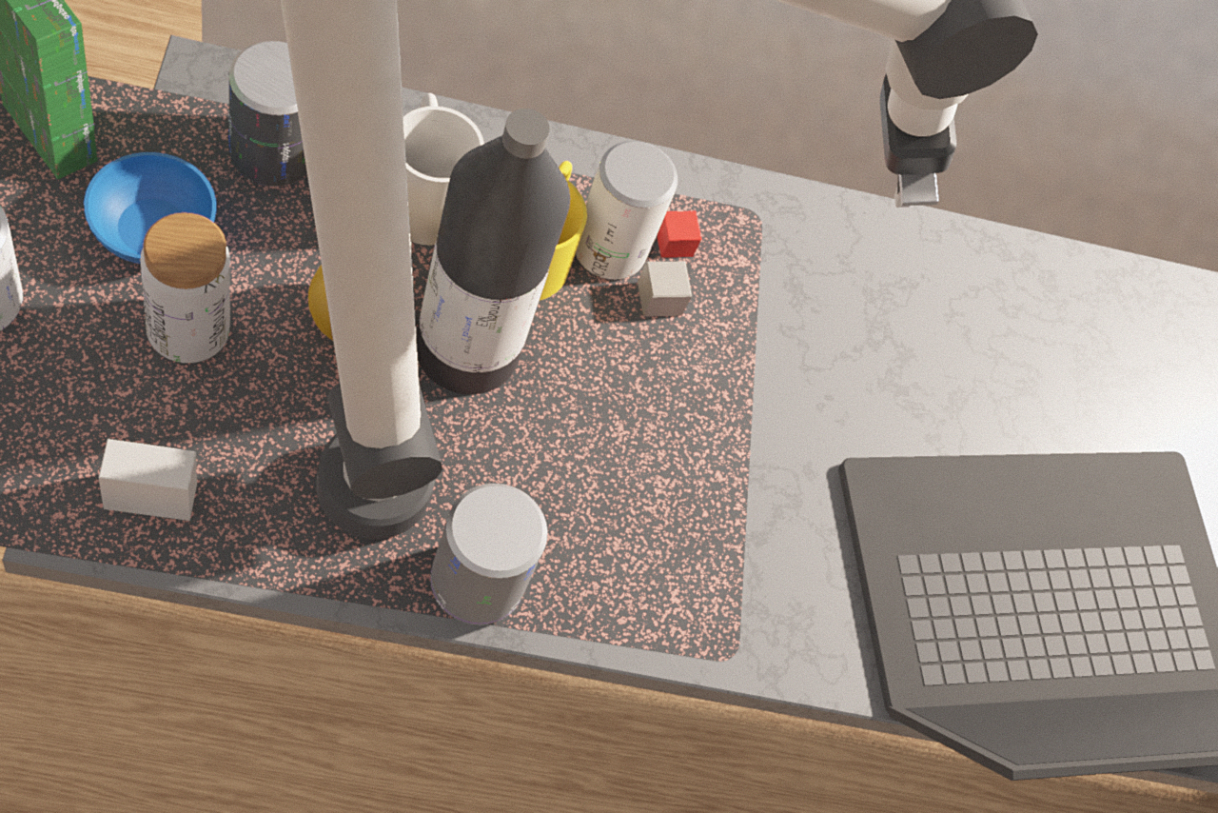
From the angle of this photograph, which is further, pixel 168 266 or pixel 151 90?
pixel 151 90

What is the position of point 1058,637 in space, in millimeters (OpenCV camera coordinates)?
(372, 191, 1341)

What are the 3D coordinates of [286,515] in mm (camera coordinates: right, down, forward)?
(-251, 85, 1262)

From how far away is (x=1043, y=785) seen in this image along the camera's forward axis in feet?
7.33

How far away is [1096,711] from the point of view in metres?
1.26

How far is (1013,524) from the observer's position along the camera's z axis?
1.38 meters

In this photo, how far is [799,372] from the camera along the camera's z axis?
1.42 m

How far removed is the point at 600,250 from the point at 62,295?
443 millimetres

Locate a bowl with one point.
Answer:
(143, 199)

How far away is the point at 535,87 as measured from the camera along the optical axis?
168.9cm

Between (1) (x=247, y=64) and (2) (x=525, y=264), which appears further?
(1) (x=247, y=64)

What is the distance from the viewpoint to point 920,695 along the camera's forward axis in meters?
1.29

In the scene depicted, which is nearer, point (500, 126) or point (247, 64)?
point (247, 64)

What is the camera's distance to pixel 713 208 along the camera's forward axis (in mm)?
1482

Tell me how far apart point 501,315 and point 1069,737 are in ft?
1.71

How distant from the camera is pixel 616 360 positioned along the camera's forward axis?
54.62 inches

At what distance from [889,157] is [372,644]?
1.31 meters

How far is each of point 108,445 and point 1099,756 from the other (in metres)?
0.74
